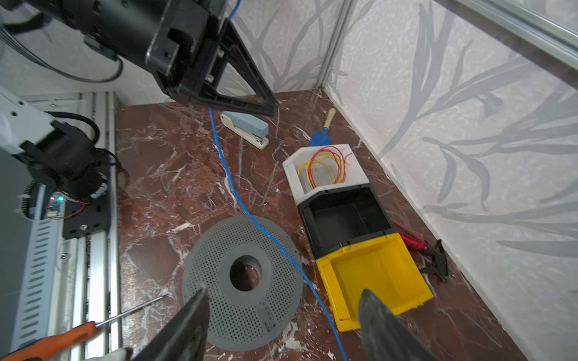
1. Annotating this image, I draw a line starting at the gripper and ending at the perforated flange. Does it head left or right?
Left.
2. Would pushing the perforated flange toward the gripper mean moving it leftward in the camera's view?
No.
